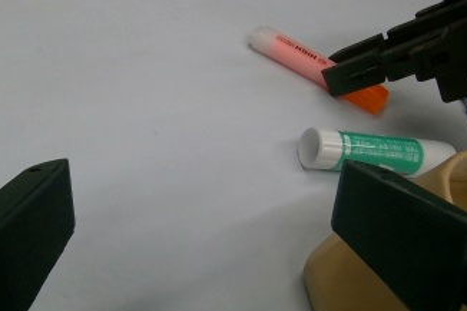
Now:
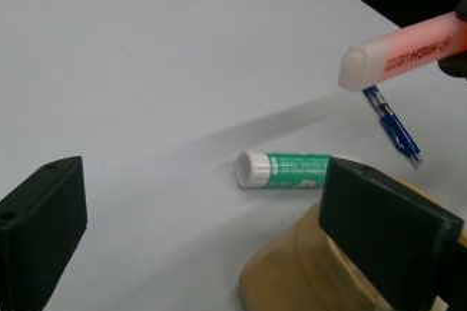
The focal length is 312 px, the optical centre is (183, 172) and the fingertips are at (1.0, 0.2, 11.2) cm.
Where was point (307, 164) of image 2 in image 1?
[386, 145]
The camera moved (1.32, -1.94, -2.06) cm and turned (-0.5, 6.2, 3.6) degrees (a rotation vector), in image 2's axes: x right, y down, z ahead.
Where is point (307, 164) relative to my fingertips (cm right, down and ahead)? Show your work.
In image 1: (386, 145)
Lens distortion: small
Without the rotation = (386, 145) rotated by (0.5, -6.2, -3.6) degrees = (339, 133)
Shift in x = 339 − 307 = 32 px
Pixels from centre = 339 − 183 = 156 px
Depth = (focal length × move right − pixels from centre × move ahead) / shift = (312 × 1.32 − 156 × (-2.06)) / 32 = (411.84 − (-321.36)) / 32 = 733.2 / 32 = 22.9 cm
Right of the camera = (x − centre x) × depth / focal length = (307 − 183) × 22.9 / 312 = 9.1 cm
Down from the camera = (y − centre y) × depth / focal length = (164 − 172) × 22.9 / 312 = -0.6 cm
Offset = (right, down, depth) − fingertips = (9.1, -0.6, 22.9) − (1.0, 0.2, 11.2) = (8.1, -0.8, 11.7) cm
Would the fingertips close on that exact spot? no
